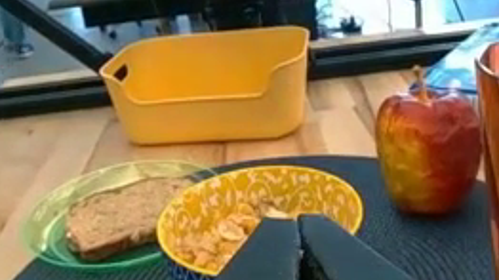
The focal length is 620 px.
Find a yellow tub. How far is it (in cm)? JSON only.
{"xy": [164, 82], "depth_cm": 70.8}
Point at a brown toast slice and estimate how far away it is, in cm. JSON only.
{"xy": [115, 216], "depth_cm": 46.7}
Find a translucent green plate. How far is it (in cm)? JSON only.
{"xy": [42, 229], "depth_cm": 48.3}
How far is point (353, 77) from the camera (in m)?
0.743
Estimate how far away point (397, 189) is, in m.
0.431
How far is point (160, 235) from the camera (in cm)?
34.7
